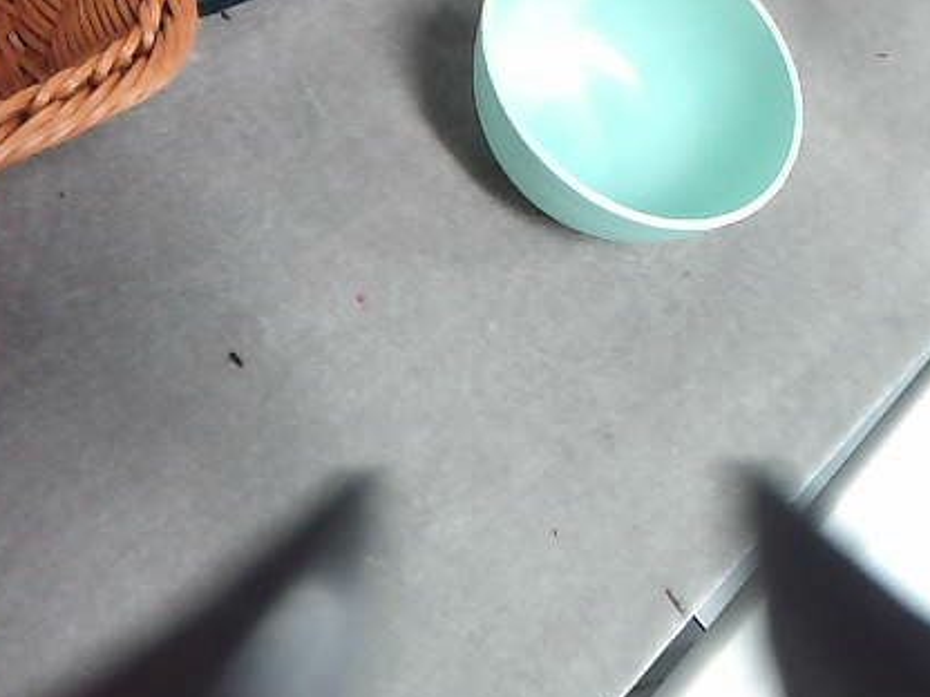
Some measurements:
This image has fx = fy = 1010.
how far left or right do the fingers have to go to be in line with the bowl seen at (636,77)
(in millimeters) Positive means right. 29
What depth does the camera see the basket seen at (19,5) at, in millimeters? 304
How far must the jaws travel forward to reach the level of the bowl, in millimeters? 297
